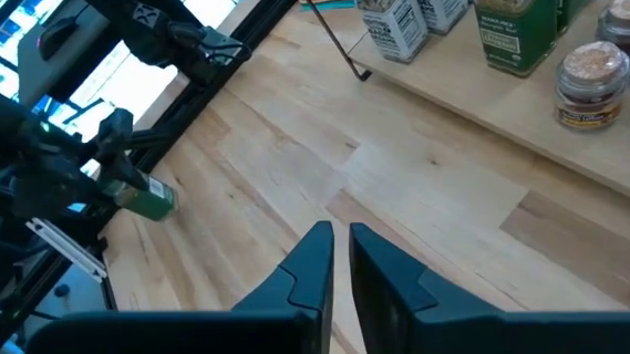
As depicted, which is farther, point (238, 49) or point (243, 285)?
point (238, 49)

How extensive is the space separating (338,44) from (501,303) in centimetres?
31.8

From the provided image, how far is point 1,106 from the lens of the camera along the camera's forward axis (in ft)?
1.138

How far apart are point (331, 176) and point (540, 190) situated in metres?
0.214

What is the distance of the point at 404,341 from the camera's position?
62 millimetres

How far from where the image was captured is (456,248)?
324 mm

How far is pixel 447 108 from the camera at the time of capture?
14.08 inches

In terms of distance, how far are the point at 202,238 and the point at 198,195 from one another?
0.078m

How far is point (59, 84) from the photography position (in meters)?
0.799

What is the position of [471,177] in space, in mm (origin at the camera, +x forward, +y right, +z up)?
(347, 150, 0)

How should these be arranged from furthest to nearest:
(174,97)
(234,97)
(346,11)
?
(174,97) → (234,97) → (346,11)

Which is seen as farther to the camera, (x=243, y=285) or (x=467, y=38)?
(x=243, y=285)

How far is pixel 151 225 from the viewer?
1.900ft

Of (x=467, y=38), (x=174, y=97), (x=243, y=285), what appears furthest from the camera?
(x=174, y=97)

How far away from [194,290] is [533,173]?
0.410 m

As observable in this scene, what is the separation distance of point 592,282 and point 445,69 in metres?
0.222

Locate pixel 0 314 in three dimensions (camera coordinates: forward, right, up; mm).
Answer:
(639, -575, -252)

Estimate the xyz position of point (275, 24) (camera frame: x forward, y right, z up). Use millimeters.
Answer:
(663, -75, 284)

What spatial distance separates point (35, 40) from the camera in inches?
37.57

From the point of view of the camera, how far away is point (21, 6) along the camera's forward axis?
256.7cm

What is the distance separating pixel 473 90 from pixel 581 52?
10.1 cm

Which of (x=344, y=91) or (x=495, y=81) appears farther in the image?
(x=344, y=91)

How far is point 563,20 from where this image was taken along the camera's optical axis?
302 millimetres
